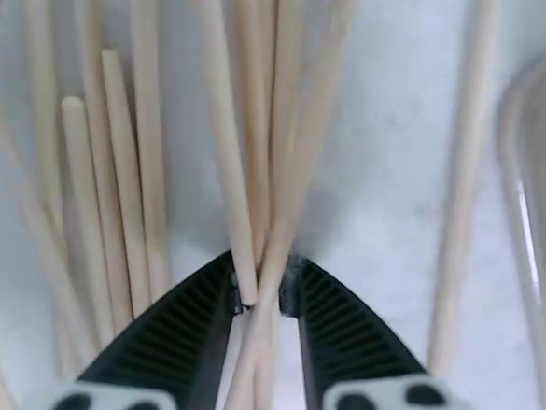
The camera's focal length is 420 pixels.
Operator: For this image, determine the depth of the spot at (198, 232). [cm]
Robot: The spot at (198, 232) has a depth from the camera of 12.7 cm.
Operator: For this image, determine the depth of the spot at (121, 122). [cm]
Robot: The spot at (121, 122) has a depth from the camera of 11.1 cm.
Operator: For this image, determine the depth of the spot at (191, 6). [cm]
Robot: The spot at (191, 6) has a depth from the camera of 10.1 cm.
